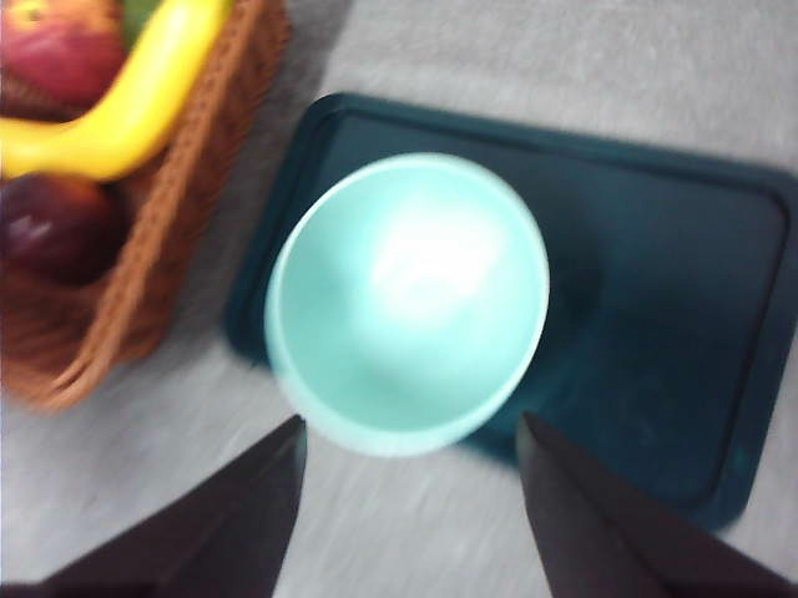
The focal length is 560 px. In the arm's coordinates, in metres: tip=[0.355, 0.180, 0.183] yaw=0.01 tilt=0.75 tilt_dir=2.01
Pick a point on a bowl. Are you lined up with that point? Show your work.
Bowl: at (407, 300)
Spot straight below the gripper: (527, 454)
Gap right in the image ≈ -0.054 m
Gap up in the image ≈ 0.075 m
Image right, in the arm's axes = (cos(yaw), sin(yaw)) = (cos(0.01), sin(0.01)) = (1.000, 0.010)
Image up, in the arm's axes = (-sin(yaw), cos(yaw)) = (-0.010, 1.000)
Move = gap right × image right + gap up × image up = -0.054 × (1.000, 0.010) + 0.075 × (-0.010, 1.000) = (-0.055, 0.074) m
New position = tip + move = (0.355, 0.180) + (-0.055, 0.074) = (0.300, 0.254) m
Distance to move = √((-0.055)² + 0.074²) = 0.092 m
Lined up (within 0.02 m)? 0.092 ≥ 0.02, so no
